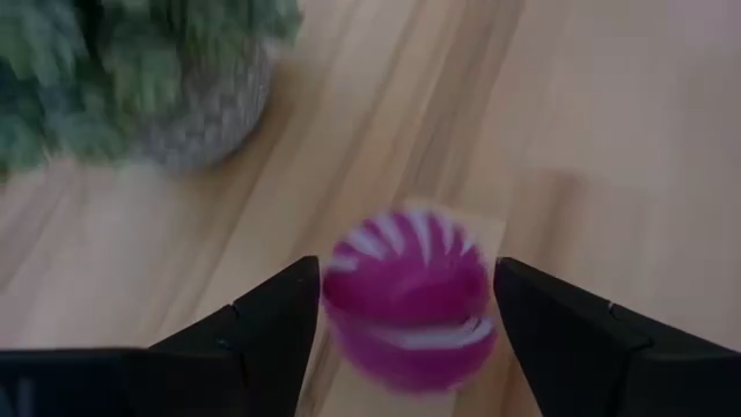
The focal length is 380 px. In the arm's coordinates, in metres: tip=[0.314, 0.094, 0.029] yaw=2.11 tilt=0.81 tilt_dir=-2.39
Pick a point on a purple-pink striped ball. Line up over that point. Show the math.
Purple-pink striped ball: pixel (408, 299)
Where the gripper would land: (407, 277)
Offset right in the picture ~ 0.000 m
Offset up in the picture ~ -0.007 m
Picture right, in the arm's axes = (cos(yaw), sin(yaw)) = (cos(2.11), sin(2.11)) = (-0.513, 0.858)
Picture up, in the arm's axes = (-sin(yaw), cos(yaw)) = (-0.858, -0.513)
Move = offset right * picture right + offset up * picture up = 0.000 * (-0.513, 0.858) + (-0.007) * (-0.858, -0.513) = (0.006, 0.004) m
New position = tip + move = (0.314, 0.094) + (0.006, 0.004) = (0.320, 0.098) m
Length of the move = sqrt(0.006**2 + 0.004**2) = 0.007 m
Lined up before moving (within 0.02 m)? 0.007 < 0.02, so yes
